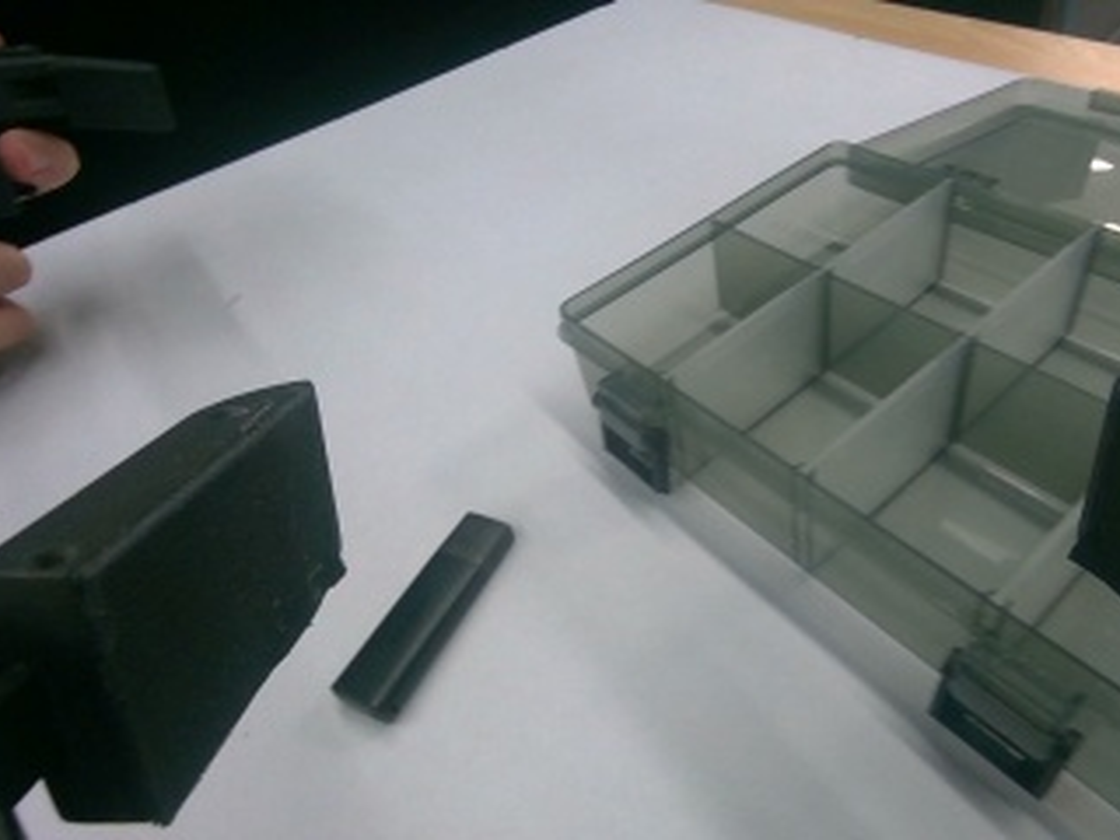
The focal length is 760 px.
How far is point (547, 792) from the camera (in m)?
0.172
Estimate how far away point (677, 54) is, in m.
0.464
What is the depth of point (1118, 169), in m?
0.311
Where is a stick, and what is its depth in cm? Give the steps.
Pixel: (425, 614)
Endpoints: (360, 708), (487, 519)
Apparent span = sqrt((487 - 360)^2 + (708 - 519)^2) = 228 px
Physical span ≈ 5.9 cm
Distance = focal length * physical span / apparent span = 760 * 5.9 / 228 = 19.7 cm
